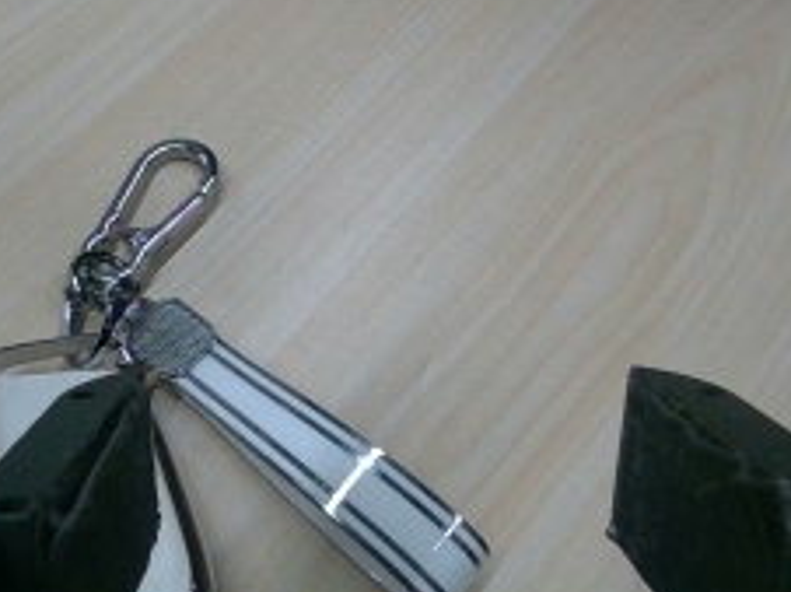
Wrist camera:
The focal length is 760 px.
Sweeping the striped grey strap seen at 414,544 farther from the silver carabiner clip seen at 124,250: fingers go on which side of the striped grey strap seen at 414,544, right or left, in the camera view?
Left
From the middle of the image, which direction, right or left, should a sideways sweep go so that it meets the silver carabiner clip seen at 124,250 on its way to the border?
Left
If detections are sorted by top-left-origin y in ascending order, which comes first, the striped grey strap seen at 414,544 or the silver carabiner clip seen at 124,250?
The silver carabiner clip
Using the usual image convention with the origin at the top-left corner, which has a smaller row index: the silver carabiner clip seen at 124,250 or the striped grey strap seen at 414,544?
The silver carabiner clip
